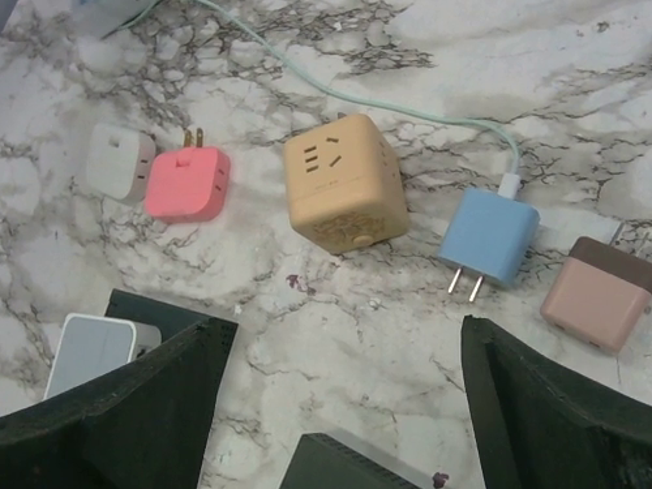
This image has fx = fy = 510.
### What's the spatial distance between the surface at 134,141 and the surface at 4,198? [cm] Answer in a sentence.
The straight-line distance between the surface at 134,141 and the surface at 4,198 is 20.3 centimeters.

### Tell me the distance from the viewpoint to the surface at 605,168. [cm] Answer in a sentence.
From where the picture was taken, the surface at 605,168 is about 26.9 centimeters away.

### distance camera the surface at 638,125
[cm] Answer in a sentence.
The z-distance from the camera to the surface at 638,125 is 26.8 centimeters.

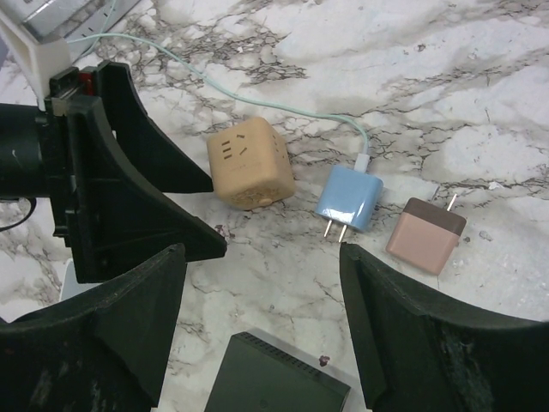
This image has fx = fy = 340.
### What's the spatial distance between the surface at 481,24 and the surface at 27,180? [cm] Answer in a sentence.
The straight-line distance between the surface at 481,24 and the surface at 27,180 is 34.7 centimeters.

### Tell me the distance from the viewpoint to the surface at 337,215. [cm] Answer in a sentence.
From where the picture was taken, the surface at 337,215 is about 25.9 centimeters away.

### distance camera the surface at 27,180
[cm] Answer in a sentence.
The z-distance from the camera to the surface at 27,180 is 18.6 centimeters.

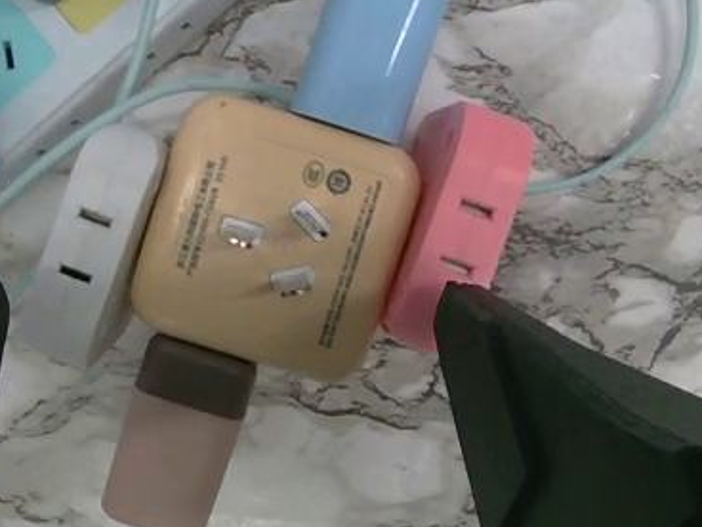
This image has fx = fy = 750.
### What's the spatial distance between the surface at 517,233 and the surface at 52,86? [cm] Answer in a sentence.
The straight-line distance between the surface at 517,233 and the surface at 52,86 is 14.0 centimeters.

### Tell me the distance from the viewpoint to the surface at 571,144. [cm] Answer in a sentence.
From where the picture was taken, the surface at 571,144 is about 22.8 centimeters away.

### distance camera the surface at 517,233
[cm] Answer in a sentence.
The z-distance from the camera to the surface at 517,233 is 23.0 centimeters.

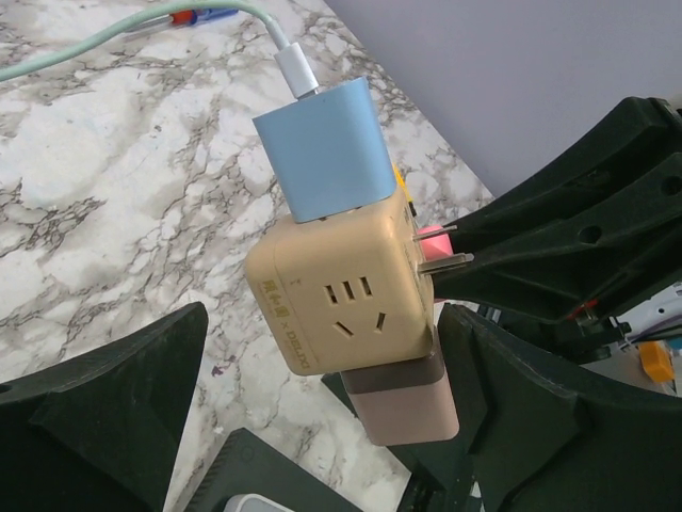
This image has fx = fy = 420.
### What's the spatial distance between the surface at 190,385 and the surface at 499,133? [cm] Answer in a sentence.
The straight-line distance between the surface at 190,385 and the surface at 499,133 is 72.4 centimeters.

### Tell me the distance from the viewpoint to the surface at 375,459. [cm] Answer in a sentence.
From where the picture was taken, the surface at 375,459 is about 39.3 centimeters away.

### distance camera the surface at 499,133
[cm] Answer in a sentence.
The z-distance from the camera to the surface at 499,133 is 72.7 centimeters.

